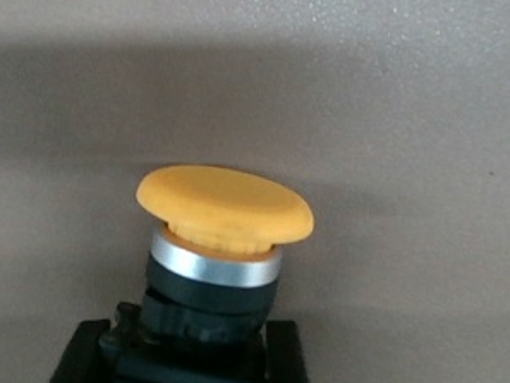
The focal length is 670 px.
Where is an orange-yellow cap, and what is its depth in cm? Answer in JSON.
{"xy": [236, 213], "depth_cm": 13.9}
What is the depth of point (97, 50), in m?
0.156
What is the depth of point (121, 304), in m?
0.153
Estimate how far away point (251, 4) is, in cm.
15.4
